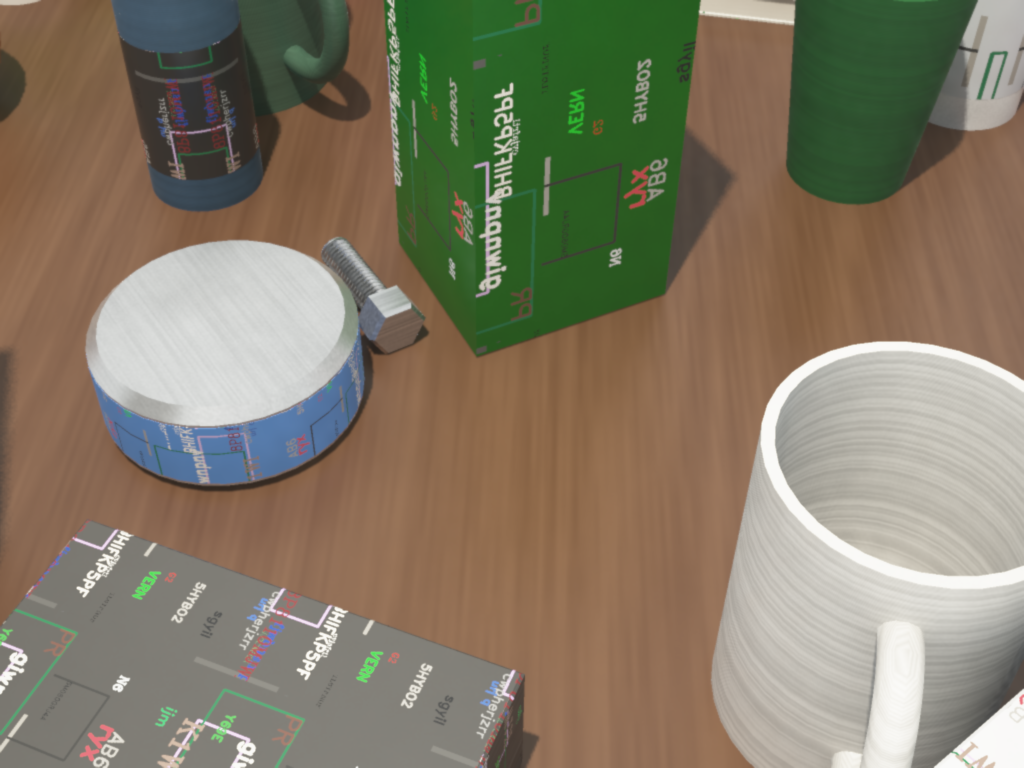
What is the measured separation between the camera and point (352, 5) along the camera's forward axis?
2.053 feet

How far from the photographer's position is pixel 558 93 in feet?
1.313

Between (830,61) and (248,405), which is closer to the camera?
(248,405)

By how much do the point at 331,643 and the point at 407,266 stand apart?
19.8 centimetres

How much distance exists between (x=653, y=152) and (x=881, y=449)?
13.4 centimetres

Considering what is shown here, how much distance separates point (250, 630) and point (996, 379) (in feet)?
0.624

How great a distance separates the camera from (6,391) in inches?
17.61

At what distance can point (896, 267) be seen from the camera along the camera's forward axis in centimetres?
49.7

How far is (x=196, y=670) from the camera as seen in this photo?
0.322 meters

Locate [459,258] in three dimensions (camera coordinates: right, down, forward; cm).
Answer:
(-1.7, -4.1, 44.4)

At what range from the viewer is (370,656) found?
1.068 feet

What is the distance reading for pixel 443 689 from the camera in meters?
0.319

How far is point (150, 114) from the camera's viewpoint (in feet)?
1.603

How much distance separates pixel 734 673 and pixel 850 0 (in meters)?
0.241

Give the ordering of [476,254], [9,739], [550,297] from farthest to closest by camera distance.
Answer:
1. [550,297]
2. [476,254]
3. [9,739]

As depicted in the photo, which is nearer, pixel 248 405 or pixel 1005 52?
pixel 248 405

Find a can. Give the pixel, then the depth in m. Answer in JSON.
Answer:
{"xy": [227, 362], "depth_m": 0.408}

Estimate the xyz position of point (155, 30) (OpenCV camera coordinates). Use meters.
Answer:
(-0.122, -0.121, 0.461)
